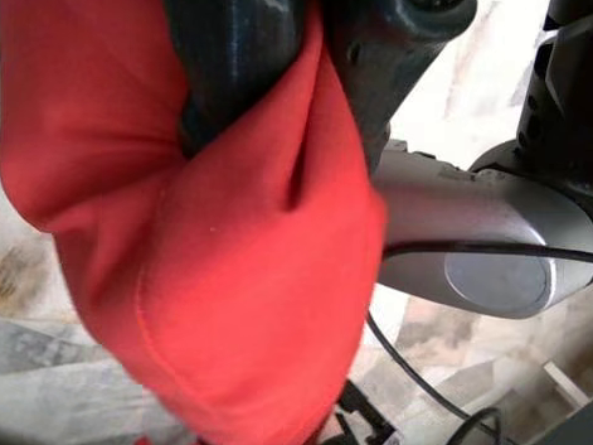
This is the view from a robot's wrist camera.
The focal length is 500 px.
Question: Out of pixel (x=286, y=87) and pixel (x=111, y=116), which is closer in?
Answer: pixel (x=286, y=87)

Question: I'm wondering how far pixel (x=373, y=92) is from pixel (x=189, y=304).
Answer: 3.8 cm

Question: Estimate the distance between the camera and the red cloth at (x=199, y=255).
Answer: 6.3 cm

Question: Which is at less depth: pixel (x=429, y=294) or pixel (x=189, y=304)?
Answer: pixel (x=189, y=304)

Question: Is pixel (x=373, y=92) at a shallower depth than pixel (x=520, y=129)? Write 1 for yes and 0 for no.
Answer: 1

